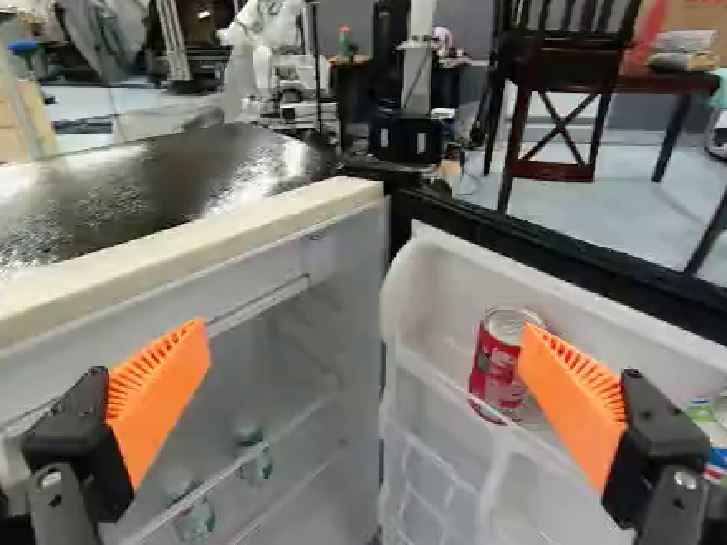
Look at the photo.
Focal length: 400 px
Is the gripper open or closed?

The gripper is open, with its two fingers spread wide apart.

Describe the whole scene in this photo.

Two orange gripper fingers reach toward a small open fridge with a white interior, with items on its door shelves and bottles inside. Behind it is a room with a pale floor, a dark wooden chair and table, and various pieces of equipment.

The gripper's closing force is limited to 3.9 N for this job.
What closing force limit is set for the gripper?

The closing force limit is 3.9 N.

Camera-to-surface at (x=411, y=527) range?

roughly 60.5 cm

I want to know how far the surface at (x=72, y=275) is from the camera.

roughly 28.3 cm

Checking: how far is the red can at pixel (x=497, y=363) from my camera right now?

roughly 34.5 cm

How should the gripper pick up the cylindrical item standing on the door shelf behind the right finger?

Grip it around its sides and lift it straight up until it clears the shelf's front rail.

